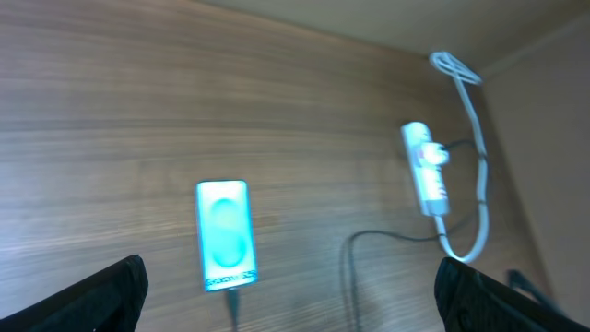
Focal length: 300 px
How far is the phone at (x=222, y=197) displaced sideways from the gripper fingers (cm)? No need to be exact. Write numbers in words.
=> Left by ten centimetres
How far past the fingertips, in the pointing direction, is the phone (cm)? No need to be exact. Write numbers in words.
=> Twenty-nine centimetres
